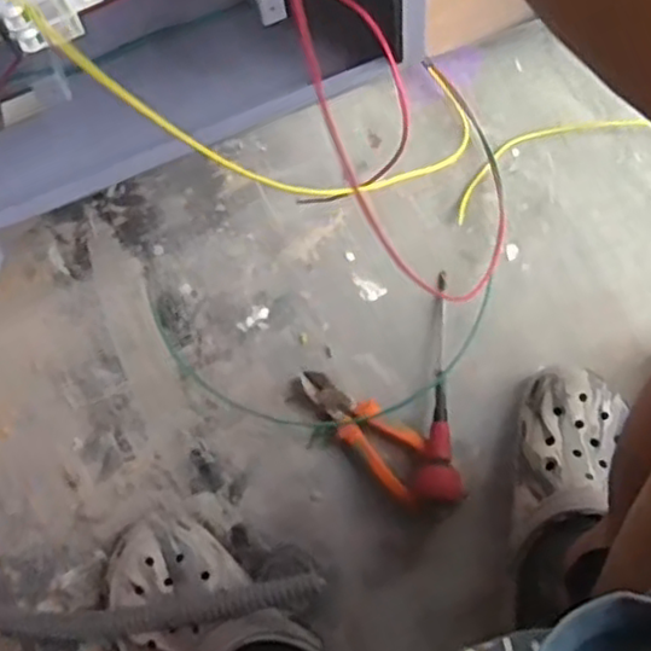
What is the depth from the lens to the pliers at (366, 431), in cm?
71.7
